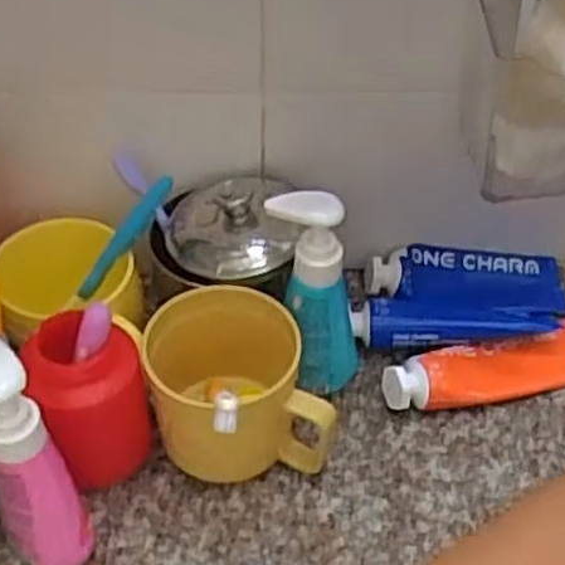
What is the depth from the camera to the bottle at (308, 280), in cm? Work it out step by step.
Edges: (297, 190), (338, 393)
Real span across the line of sight: about 12.1 cm
Apparent span = sqrt((338 - 297)^2 + (393 - 190)^2) = 207 px
Focal length: about 860 px
Distance = focal length * real span / apparent span = 860 * 12.1 / 207 = 50.3 cm
